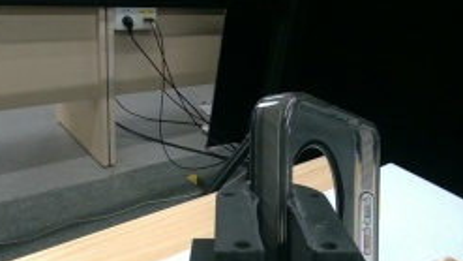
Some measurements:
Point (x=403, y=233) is 0 inches above the work surface.
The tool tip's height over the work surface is 9 inches.
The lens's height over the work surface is 11 inches.
